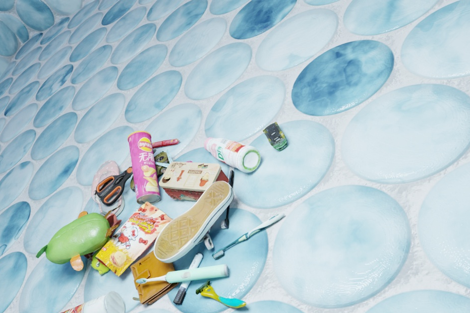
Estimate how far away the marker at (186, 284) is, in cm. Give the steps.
Edge pixels: (200, 252), (176, 304)
True size parallel to the image plane ~ 13.1 cm
Size in the image = sqrt((200 - 176)**2 + (304 - 252)**2) = 57 px
Focal length ~ 460 px
Distance = focal length * true size / size in the image = 460 * 13.1 / 57 = 105.7 cm
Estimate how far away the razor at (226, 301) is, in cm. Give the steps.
Edge pixels: (200, 287), (245, 305)
True size parallel to the image plane ~ 10.2 cm
Size in the image = sqrt((245 - 200)**2 + (305 - 287)**2) = 48 px
Distance = focal length * true size / size in the image = 460 * 10.2 / 48 = 97.8 cm
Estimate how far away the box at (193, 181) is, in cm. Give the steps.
Edge pixels: (161, 177), (228, 181)
True size parallel to the image plane ~ 17.6 cm
Size in the image = sqrt((228 - 161)**2 + (181 - 177)**2) = 67 px
Distance = focal length * true size / size in the image = 460 * 17.6 / 67 = 120.8 cm
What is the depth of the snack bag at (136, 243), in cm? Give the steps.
Edge pixels: (160, 210), (100, 274)
True size parallel to the image plane ~ 23.3 cm
Size in the image = sqrt((160 - 100)**2 + (274 - 210)**2) = 88 px
Distance = focal length * true size / size in the image = 460 * 23.3 / 88 = 121.8 cm
